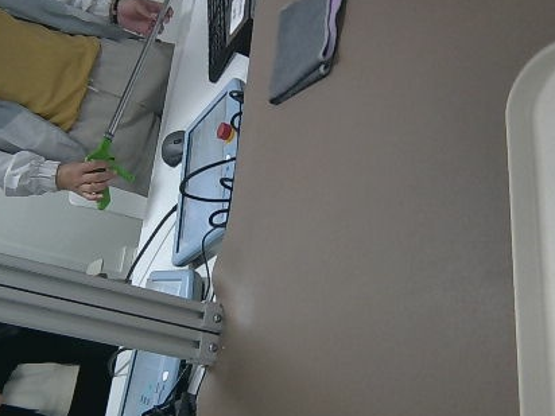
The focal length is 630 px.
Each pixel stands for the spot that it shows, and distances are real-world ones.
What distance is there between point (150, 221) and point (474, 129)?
3.443ft

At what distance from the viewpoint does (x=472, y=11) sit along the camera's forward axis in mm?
492

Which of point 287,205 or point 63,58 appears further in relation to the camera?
point 63,58

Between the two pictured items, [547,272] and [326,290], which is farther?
[326,290]

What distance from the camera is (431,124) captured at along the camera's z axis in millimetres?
494

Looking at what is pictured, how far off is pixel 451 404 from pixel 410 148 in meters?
0.204

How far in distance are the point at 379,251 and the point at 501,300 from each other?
130 millimetres

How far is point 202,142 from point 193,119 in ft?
0.679

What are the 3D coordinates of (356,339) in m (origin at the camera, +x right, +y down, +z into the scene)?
(0.062, 0.104, 0.497)

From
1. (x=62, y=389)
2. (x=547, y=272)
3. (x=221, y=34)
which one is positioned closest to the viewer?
(x=547, y=272)

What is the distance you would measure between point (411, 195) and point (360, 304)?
96mm

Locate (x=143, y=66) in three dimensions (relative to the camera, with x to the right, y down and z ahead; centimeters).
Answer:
(-34.1, -36.1, 158.4)

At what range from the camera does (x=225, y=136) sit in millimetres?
1029

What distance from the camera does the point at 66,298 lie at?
2.029 ft

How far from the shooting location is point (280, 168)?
0.694m

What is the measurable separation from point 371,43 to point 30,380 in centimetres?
117.2

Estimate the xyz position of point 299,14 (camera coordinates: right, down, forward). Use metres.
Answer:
(0.026, -0.228, 0.740)

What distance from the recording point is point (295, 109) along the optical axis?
27.67 inches

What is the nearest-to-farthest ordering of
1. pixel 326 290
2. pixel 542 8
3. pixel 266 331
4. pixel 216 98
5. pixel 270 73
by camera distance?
1. pixel 542 8
2. pixel 326 290
3. pixel 266 331
4. pixel 270 73
5. pixel 216 98

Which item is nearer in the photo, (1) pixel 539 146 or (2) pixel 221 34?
(1) pixel 539 146

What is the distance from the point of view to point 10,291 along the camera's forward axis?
0.592 metres

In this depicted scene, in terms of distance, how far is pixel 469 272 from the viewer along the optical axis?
41.8 cm

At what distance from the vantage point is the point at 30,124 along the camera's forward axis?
1423 millimetres
